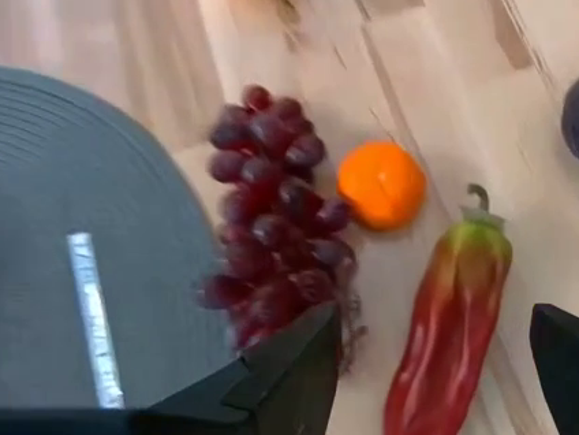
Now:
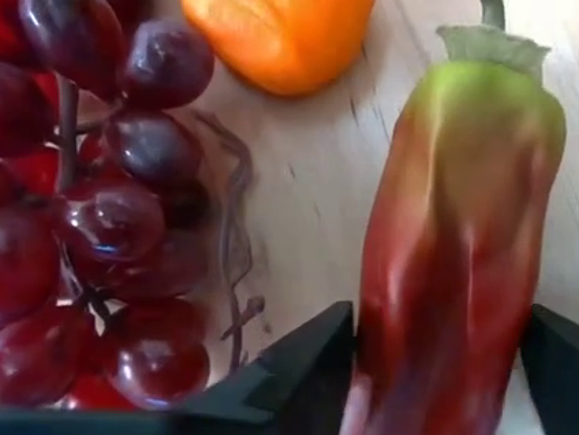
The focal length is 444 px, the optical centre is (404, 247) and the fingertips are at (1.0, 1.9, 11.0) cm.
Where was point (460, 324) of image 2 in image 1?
[462, 337]
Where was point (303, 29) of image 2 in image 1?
[396, 203]
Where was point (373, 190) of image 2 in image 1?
[420, 275]
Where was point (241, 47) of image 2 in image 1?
[364, 207]
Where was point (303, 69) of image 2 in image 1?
[393, 218]
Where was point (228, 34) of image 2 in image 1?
[360, 202]
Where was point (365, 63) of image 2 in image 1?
[417, 215]
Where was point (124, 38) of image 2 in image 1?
[317, 205]
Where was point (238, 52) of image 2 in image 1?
[362, 210]
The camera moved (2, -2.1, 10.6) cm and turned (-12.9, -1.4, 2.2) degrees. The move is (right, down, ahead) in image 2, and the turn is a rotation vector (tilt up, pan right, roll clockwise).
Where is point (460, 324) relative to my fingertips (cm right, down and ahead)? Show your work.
Same point in image 1: (462, 337)
Lens distortion: small
With the camera's turn undone = (462, 337) rotated by (12.9, 1.4, -2.2) degrees = (473, 234)
Disparity in y = 234 - 324 = -90 px
Pixels from centre = 234 - 247 = -13 px
Depth = (focal length * move down - pixels from centre * move ahead) / disparity = (444 * (-2.1) - (-13) * 10.6) / (-90) = (-932.4 - (-137.8)) / (-90) = -794.6 / (-90) = 8.8 cm
Right of the camera = (x - centre x) * depth / focal length = (460 - 404) * 8.8 / 444 = 1.1 cm
Down from the camera = (y - centre y) * depth / focal length = (324 - 247) * 8.8 / 444 = 1.5 cm
Offset = (right, down, depth) - fingertips = (1.1, 1.5, 8.8) - (1.0, 1.9, 11.0) = (0.1, -0.4, -2.2) cm
Is that point where the fingertips would close? maybe
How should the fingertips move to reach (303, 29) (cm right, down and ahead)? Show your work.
Same point in image 1: (396, 203)
Lens distortion: small
With the camera's turn undone = (396, 203) rotated by (12.9, 1.4, -2.2) degrees = (403, 98)
Disparity in x = 403 - 303 = 100 px
Pixels from centre = 403 - 404 = -1 px
Depth = (focal length * move right - pixels from centre * move ahead) / disparity = (444 * 2 - (-1) * 10.6) / 100 = (888 - (-10.6)) / 100 = 898.6 / 100 = 9.0 cm
Right of the camera = (x - centre x) * depth / focal length = (303 - 404) * 9.0 / 444 = -2.0 cm
Down from the camera = (y - centre y) * depth / focal length = (29 - 247) * 9.0 / 444 = -4.4 cm
Offset = (right, down, depth) - fingertips = (-2.0, -4.4, 9.0) - (1.0, 1.9, 11.0) = (-3.0, -6.3, -2.0) cm
Is that point where the fingertips would close? no
